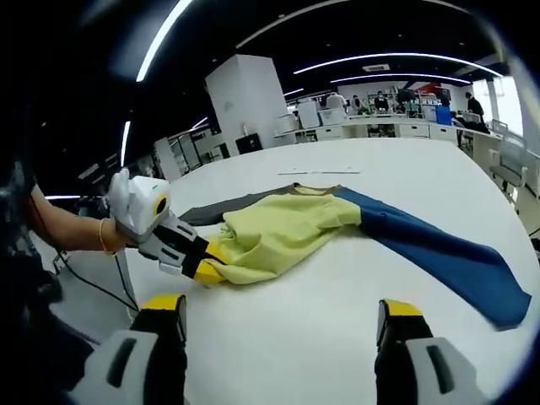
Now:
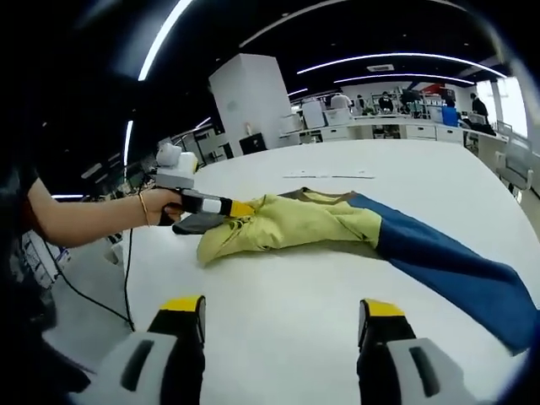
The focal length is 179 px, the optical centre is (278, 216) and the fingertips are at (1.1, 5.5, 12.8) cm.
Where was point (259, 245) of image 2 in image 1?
[252, 236]
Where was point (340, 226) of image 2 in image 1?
[326, 216]
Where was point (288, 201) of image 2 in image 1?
[280, 195]
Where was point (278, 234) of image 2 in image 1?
[269, 226]
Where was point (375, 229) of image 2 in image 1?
[356, 217]
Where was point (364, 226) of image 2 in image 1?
[347, 215]
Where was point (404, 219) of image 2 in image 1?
[384, 208]
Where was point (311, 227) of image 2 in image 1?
[300, 218]
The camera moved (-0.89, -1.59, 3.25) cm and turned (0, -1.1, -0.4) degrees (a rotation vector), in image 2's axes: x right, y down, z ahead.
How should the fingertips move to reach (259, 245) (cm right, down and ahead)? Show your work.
Match in image 1: (252, 236)
Lens distortion: small
Without the rotation = (252, 236) rotated by (0, 1.1, 0.4) degrees = (255, 236)
Parallax in y = 236 - 245 = -9 px, too small to triangulate
Depth ≈ 27.1 cm
Right of the camera = (x - centre x) * depth / focal length = (259 - 278) * 27.1 / 179 = -2.9 cm
Down from the camera = (y - centre y) * depth / focal length = (245 - 216) * 27.1 / 179 = 4.4 cm
From the fingertips = (right, down, depth) - fingertips = (-2.9, 4.4, 27.1) - (1.1, 5.5, 12.8) = (-4.0, -1.1, 14.3) cm
If I closed now, would that point be between the fingertips? no
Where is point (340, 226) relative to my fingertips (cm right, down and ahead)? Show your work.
Match in image 1: (326, 216)
Lens distortion: too large to triangulate
Depth ≈ 23.1 cm
Right of the camera ≈ 8.4 cm
Down from the camera ≈ 1.3 cm
From the fingertips = (right, down, depth) - fingertips = (8.4, 1.3, 23.1) - (1.1, 5.5, 12.8) = (7.3, -4.2, 10.3) cm
If I closed now, would that point be between the fingertips? no
